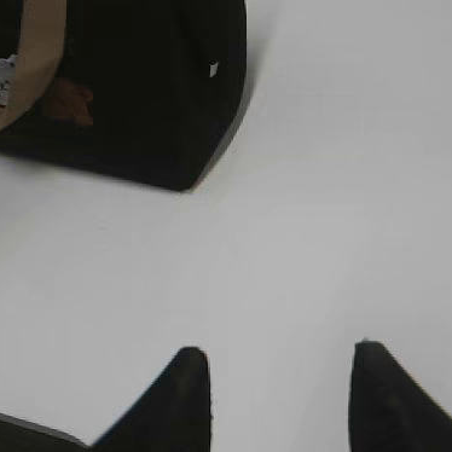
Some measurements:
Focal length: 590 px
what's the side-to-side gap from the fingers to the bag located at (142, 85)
left 0.085 m
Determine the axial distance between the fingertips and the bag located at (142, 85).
about 0.298 m
